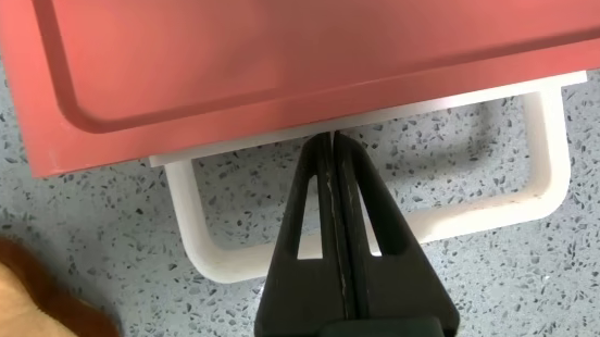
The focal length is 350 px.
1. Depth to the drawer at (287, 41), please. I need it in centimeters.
around 9.5 centimeters
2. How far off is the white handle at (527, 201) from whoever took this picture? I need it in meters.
around 0.132 meters
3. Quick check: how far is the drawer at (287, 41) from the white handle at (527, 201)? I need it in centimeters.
around 10.8 centimeters
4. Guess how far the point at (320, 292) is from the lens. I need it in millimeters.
around 70 millimeters
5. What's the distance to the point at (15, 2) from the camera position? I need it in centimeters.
around 8.7 centimeters
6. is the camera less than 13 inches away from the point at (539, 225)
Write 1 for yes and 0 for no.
1
